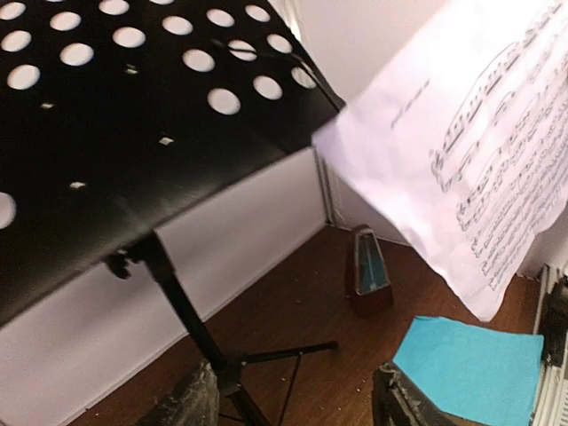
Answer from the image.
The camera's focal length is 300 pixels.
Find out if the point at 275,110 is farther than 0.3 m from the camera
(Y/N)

N.

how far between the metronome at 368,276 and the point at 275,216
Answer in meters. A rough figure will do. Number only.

0.37

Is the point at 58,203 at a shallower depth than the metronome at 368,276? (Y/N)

Y.

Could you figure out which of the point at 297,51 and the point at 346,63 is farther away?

point at 346,63

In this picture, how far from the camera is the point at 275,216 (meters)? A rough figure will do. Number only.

0.89

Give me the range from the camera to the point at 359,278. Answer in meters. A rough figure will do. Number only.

0.62

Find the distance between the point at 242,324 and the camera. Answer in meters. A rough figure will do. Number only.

0.70

